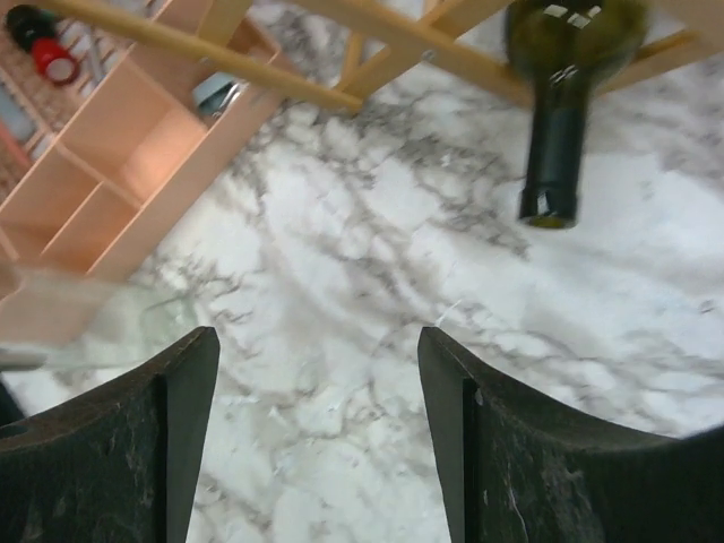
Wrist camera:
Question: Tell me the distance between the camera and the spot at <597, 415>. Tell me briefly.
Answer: 30.5 centimetres, roughly.

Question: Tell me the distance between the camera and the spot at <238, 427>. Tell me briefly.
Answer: 36.8 centimetres, roughly.

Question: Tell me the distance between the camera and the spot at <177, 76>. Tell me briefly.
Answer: 37.9 centimetres, roughly.

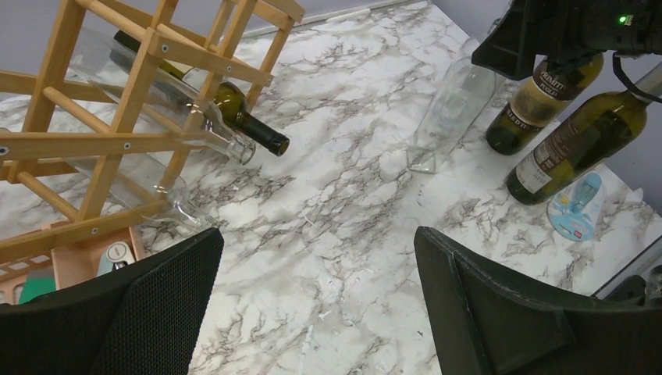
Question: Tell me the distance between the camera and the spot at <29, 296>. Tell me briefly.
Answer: 36.4 centimetres, roughly.

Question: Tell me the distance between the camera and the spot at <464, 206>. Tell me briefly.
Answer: 55.1 centimetres, roughly.

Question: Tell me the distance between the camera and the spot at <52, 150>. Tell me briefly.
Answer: 26.2 centimetres, roughly.

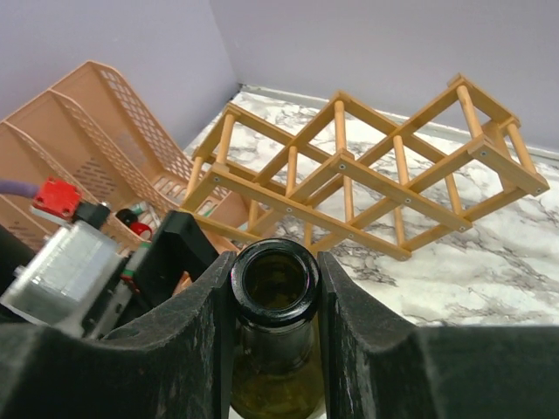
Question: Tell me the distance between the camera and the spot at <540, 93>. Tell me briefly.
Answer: 59.4 centimetres, roughly.

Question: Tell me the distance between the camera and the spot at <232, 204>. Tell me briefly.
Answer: 64.7 centimetres, roughly.

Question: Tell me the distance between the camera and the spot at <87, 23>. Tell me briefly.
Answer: 66.1 centimetres, roughly.

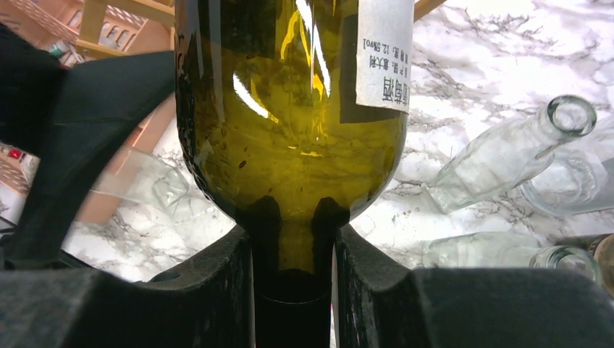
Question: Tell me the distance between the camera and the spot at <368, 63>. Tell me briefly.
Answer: 8.2 centimetres, roughly.

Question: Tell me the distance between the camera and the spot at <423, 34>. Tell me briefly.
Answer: 51.0 centimetres, roughly.

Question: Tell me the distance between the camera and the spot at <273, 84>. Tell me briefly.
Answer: 8.1 centimetres, roughly.

